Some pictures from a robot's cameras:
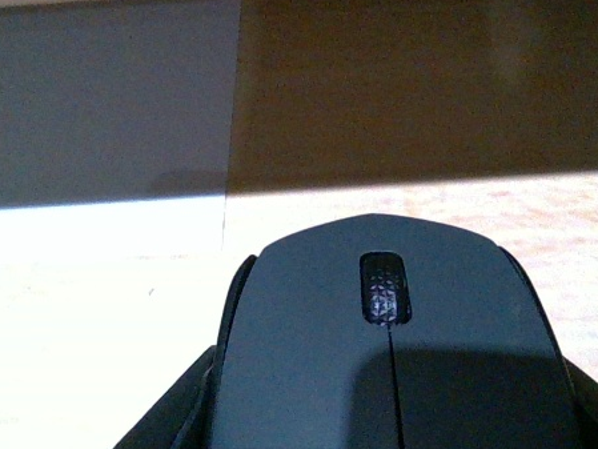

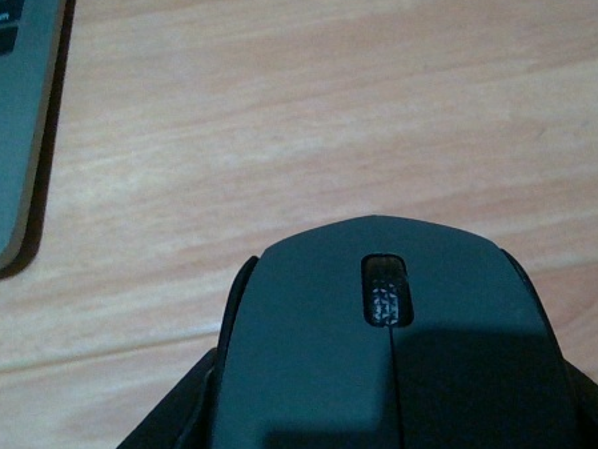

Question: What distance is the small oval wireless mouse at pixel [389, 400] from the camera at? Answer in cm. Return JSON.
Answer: {"estimate_cm": 7.3}

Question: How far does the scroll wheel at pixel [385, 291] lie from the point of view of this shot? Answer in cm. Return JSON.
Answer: {"estimate_cm": 8.7}

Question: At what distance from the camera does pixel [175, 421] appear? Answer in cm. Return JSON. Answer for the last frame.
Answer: {"estimate_cm": 7.6}

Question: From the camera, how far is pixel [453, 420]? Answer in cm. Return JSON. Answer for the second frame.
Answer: {"estimate_cm": 7.1}

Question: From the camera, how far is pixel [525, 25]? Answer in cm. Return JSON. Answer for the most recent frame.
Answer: {"estimate_cm": 18.8}

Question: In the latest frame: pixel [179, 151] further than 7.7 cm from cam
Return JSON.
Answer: {"estimate": true}

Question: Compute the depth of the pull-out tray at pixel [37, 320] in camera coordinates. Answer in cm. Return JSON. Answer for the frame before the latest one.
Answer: {"estimate_cm": 12.9}

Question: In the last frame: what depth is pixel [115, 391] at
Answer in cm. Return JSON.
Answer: {"estimate_cm": 14.4}

